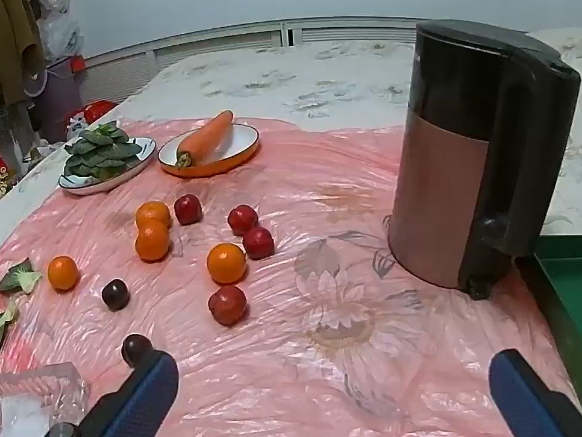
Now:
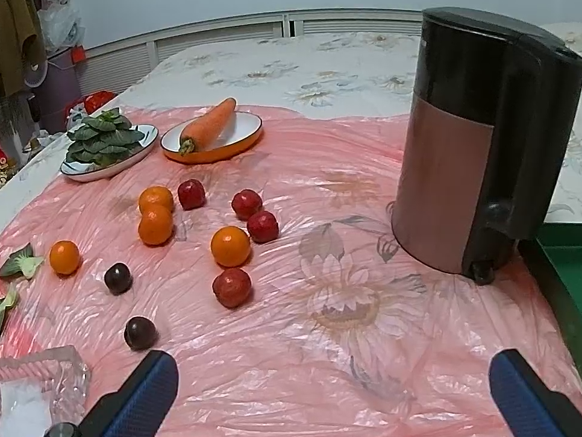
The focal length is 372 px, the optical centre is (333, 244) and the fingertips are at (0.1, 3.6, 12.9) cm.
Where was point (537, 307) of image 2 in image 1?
[534, 323]
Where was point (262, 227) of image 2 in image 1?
[258, 243]
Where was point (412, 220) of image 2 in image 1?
[408, 234]
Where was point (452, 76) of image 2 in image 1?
[447, 90]
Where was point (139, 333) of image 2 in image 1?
[136, 350]
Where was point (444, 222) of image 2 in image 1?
[440, 235]
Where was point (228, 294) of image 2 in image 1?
[224, 312]
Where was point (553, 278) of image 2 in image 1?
[550, 293]
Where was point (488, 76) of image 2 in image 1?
[484, 89]
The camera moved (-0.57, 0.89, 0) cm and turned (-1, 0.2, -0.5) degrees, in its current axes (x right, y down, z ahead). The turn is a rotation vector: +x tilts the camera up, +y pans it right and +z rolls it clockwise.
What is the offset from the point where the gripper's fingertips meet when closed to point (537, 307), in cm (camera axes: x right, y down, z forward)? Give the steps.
Same point in image 1: (534, 323)
Lens distortion: too large to triangulate
Estimated depth ≈ 29.5 cm
Right of the camera ≈ 18.4 cm
Down from the camera ≈ 5.7 cm
Offset = (right, down, depth) - fingertips = (18.4, 5.7, 29.5) - (0.1, 3.6, 12.9) = (18.3, 2.1, 16.6) cm
Between the fingers? no
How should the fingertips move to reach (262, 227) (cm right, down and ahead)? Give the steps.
Same point in image 1: (258, 243)
Lens distortion: small
Corrected for the turn = (258, 243) rotated by (1, -0.2, 0.5) degrees = (257, 236)
Disparity in y = 236 - 227 = 9 px, too small to triangulate
Estimated depth ≈ 36.5 cm
Right of the camera = (x - centre x) * depth / focal length = (262 - 333) * 36.5 / 372 = -7.0 cm
Down from the camera = (y - centre y) * depth / focal length = (227 - 244) * 36.5 / 372 = -1.7 cm
Offset = (right, down, depth) - fingertips = (-7.0, -1.7, 36.5) - (0.1, 3.6, 12.9) = (-7.1, -5.3, 23.6) cm
Between the fingers? no
